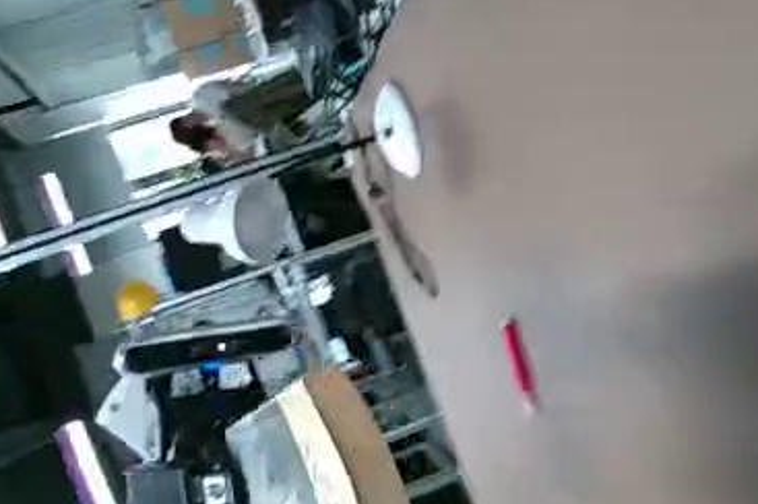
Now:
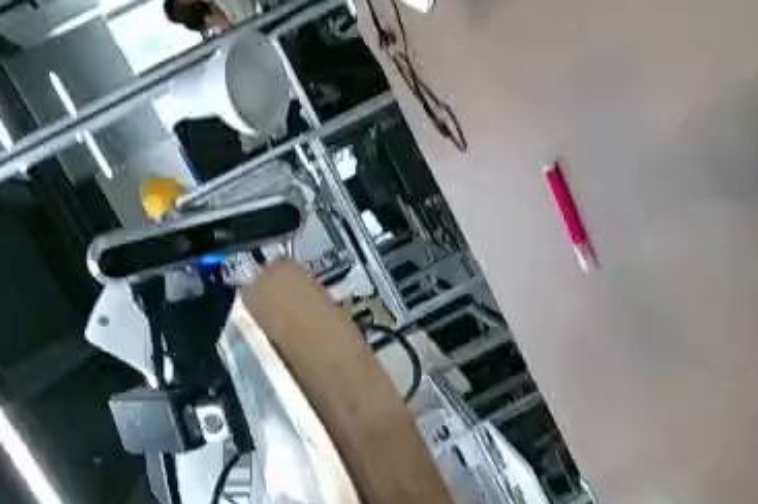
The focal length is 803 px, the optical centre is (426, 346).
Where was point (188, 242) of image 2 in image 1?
[197, 350]
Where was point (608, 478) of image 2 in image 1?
out of view
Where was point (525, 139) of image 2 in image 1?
[486, 293]
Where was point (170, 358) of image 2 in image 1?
[174, 441]
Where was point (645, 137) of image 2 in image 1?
[584, 309]
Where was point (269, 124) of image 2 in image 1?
[265, 257]
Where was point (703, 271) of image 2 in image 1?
[625, 426]
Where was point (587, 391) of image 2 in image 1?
out of view
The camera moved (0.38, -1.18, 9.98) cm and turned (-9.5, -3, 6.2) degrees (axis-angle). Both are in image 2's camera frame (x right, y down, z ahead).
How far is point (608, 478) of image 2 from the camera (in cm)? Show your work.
Same point in image 1: out of view, so can't triangulate
Depth ≈ 145.6 cm
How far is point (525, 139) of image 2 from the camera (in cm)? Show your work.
Same point in image 1: (486, 293)
Lens distortion: small
Corrected for the turn = (486, 293) rotated by (9.5, 3, -6.2) degrees = (517, 147)
Shift in x = 517 - 525 = -8 px, too small to triangulate
Depth ≈ 92.9 cm
